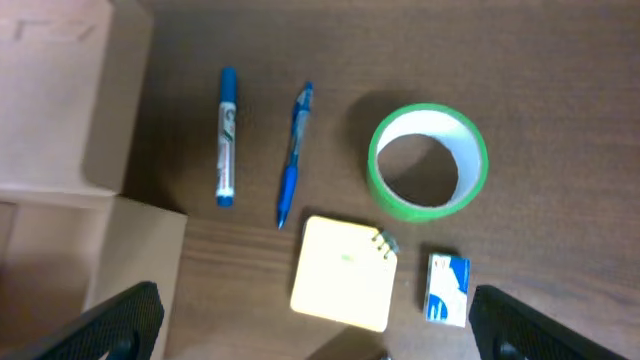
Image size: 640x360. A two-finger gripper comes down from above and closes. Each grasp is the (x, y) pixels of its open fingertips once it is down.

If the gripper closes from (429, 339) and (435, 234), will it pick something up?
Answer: Yes

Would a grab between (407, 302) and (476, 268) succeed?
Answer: Yes

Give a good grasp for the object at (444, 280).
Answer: [[411, 281], [475, 293]]

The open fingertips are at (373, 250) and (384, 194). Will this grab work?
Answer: No

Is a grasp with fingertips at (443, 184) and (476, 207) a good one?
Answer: Yes

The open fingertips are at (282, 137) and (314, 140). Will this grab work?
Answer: Yes

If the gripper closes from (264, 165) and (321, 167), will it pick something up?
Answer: Yes

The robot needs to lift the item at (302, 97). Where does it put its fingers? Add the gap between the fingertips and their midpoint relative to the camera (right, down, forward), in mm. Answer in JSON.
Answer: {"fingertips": [[280, 151], [312, 154]], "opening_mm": 32, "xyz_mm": [-20, -25, 310]}

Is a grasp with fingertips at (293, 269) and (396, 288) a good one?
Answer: Yes

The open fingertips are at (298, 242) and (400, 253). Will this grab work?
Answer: Yes

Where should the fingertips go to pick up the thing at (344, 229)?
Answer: [[295, 261], [397, 282]]

